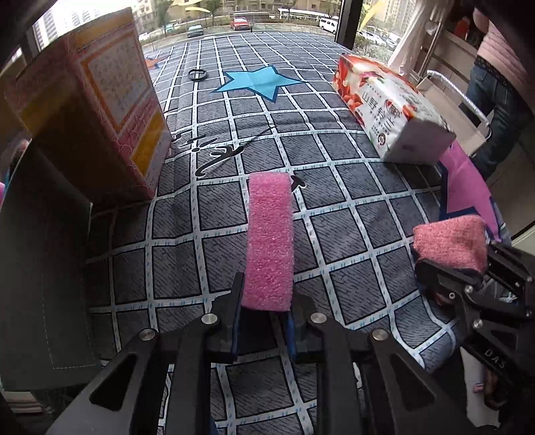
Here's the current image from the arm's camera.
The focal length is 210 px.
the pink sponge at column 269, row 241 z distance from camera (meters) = 0.092
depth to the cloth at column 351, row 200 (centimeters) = 15.2
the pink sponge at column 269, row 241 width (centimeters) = 2.1
